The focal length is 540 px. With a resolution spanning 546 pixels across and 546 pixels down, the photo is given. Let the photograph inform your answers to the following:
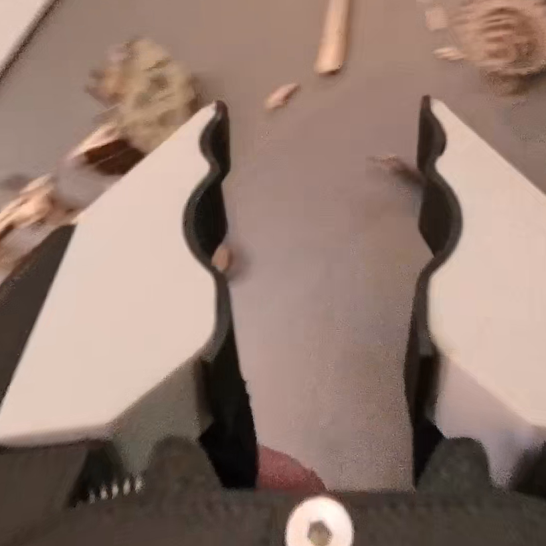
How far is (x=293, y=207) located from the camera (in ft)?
0.653

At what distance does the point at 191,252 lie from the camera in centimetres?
8.9

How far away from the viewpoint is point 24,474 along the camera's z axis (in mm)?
66

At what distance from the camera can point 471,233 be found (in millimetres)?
87

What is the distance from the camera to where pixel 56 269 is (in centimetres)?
8.8

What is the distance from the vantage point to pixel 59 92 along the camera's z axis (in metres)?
0.254

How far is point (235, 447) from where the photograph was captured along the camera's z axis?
0.188m

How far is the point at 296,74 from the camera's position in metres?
0.208

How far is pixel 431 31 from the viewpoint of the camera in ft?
0.622
